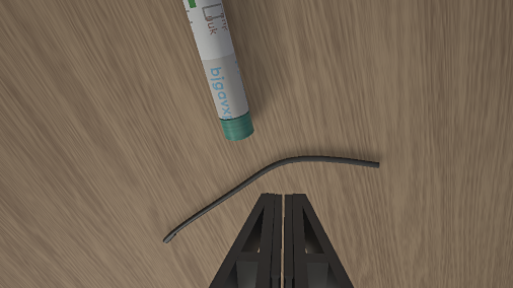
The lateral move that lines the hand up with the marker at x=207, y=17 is 3 centimetres left.
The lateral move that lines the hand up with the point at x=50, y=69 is 13 centimetres left.
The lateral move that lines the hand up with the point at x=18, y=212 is 19 centimetres left.
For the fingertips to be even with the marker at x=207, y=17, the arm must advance 7 centimetres.
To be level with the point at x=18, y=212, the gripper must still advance 9 centimetres.
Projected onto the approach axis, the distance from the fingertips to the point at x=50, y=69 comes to 9 centimetres.
